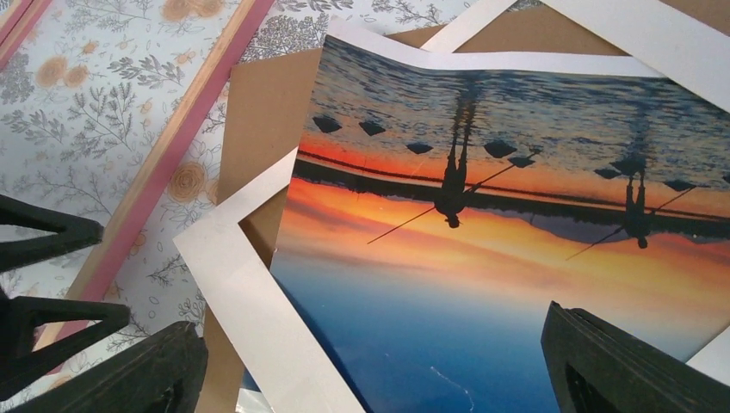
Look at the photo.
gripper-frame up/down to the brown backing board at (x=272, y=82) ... up 3 centimeters
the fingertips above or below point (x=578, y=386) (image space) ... above
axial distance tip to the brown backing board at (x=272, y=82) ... 29 centimeters
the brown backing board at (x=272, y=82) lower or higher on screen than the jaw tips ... higher
